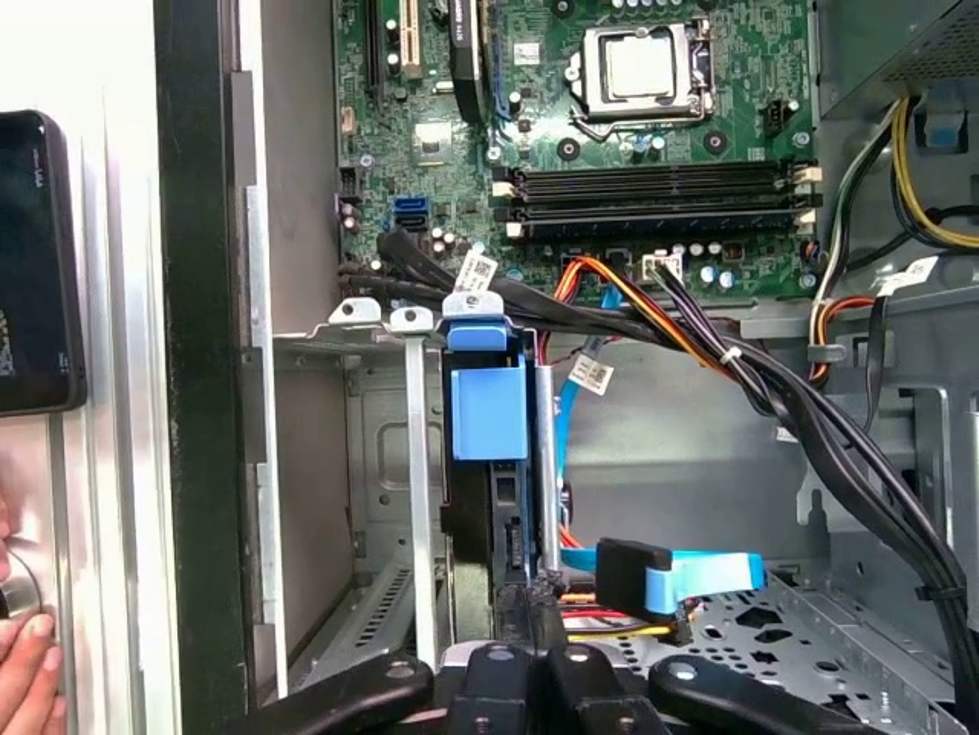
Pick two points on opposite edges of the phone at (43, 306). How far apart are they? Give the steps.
True size ≈ 16.4 cm
Endpoints: (43, 115), (43, 412)
Apparent size = 412 − 115 = 297 px
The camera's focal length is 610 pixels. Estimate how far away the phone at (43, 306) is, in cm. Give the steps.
Distance = focal length × true size ÷ apparent size = 610 × 16.4 ÷ 297 = 33.7 cm
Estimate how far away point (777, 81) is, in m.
0.308
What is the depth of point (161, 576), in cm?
34.3
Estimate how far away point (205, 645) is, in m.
0.160
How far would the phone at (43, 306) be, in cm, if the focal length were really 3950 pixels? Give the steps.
Distance = focal length × true size ÷ apparent size = 3950 × 16.4 ÷ 297 = 218.1 cm
